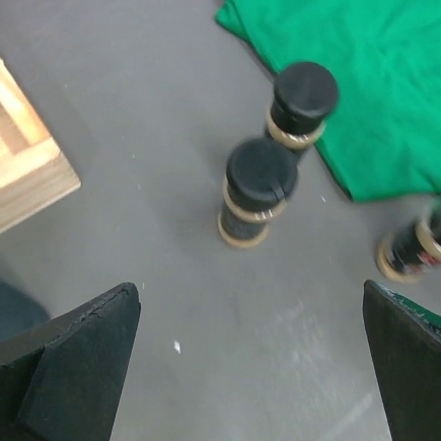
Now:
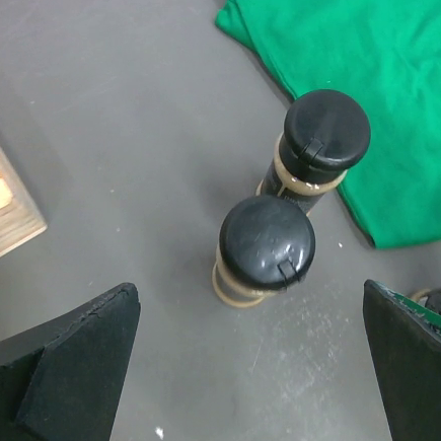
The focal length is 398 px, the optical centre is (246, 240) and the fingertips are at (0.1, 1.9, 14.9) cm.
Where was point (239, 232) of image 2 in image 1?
[241, 163]
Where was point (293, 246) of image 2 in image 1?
[282, 174]
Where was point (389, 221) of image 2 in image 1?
[363, 177]
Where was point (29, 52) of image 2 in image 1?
[62, 44]
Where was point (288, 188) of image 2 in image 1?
[278, 141]
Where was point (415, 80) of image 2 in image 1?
[382, 64]
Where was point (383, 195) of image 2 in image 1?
[358, 156]
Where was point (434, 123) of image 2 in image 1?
[399, 98]
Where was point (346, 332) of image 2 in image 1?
[329, 269]
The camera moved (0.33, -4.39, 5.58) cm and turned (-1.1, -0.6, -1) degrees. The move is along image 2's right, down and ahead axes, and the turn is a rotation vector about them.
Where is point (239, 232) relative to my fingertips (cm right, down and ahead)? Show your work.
In image 1: (241, 163)
Lens distortion: small
With the camera's turn undone = (241, 163) rotated by (1.1, 0.6, 1) degrees = (247, 155)
Parallax in y = 155 - 232 = -77 px
Pixels from centre = 155 - 240 = -85 px
Depth = (focal length × move down - pixels from centre × move ahead) / parallax = (398 × (-4.39) - (-85) × 5.58) / (-77) = (-1747.22 - (-474.3)) / (-77) = -1272.92 / (-77) = 16.5 cm
Right of the camera = (x - centre x) × depth / focal length = (239 - 246) × 16.5 / 398 = -0.3 cm
Down from the camera = (y - centre y) × depth / focal length = (232 - 240) × 16.5 / 398 = -0.3 cm
From the fingertips = (right, down, depth) - fingertips = (-0.3, -0.3, 16.5) - (0.1, 1.9, 14.9) = (-0.4, -2.2, 1.6) cm
If I closed now, would that point be between the fingertips? no
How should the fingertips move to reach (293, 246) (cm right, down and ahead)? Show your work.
In image 1: (282, 174)
Lens distortion: small
With the camera's turn undone = (282, 174) rotated by (1.1, 0.6, 1) degrees = (288, 167)
Parallax in y = 167 - 246 = -79 px
Pixels from centre = 167 - 240 = -73 px
Depth = (focal length × move down - pixels from centre × move ahead) / parallax = (398 × (-4.39) - (-73) × 5.58) / (-79) = (-1747.22 - (-407.34)) / (-79) = -1339.88 / (-79) = 17.0 cm
Right of the camera = (x - centre x) × depth / focal length = (293 - 246) × 17.0 / 398 = 2.0 cm
Down from the camera = (y - centre y) × depth / focal length = (246 - 240) × 17.0 / 398 = 0.3 cm
From the fingertips = (right, down, depth) - fingertips = (2.0, 0.3, 17.0) - (0.1, 1.9, 14.9) = (1.9, -1.6, 2.1) cm
If I closed now, would that point be between the fingertips? no
